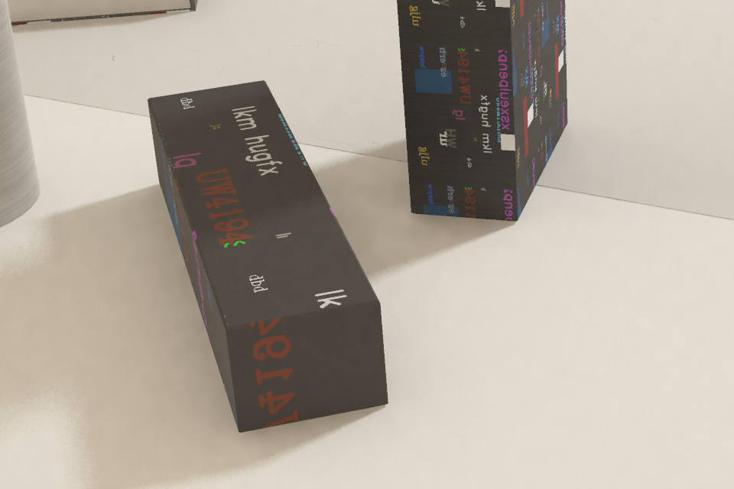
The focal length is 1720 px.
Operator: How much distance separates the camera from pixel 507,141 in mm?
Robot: roughly 603 mm
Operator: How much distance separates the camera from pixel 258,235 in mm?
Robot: roughly 543 mm
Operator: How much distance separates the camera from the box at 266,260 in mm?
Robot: roughly 528 mm
